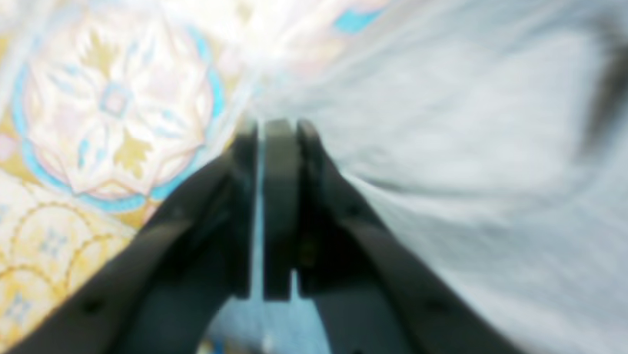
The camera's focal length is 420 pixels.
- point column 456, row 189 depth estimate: 170 millimeters
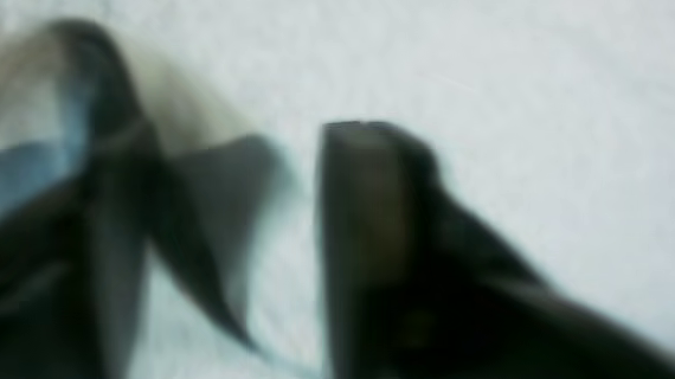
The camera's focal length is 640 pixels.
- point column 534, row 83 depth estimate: 330 millimeters
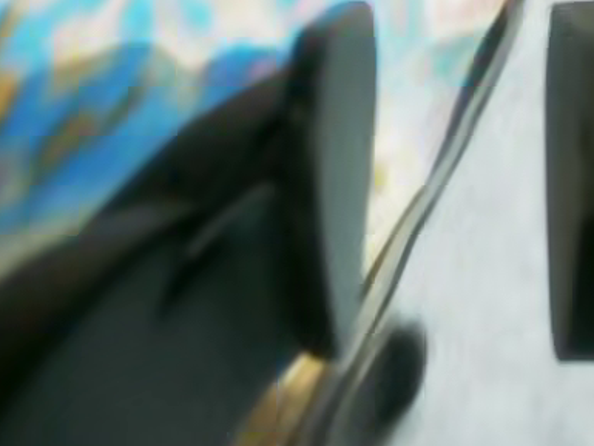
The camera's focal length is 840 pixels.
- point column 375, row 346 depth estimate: 197 millimeters
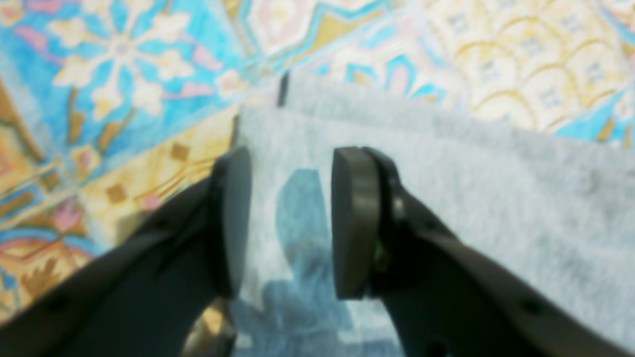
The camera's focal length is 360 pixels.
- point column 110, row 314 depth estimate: 59 millimeters
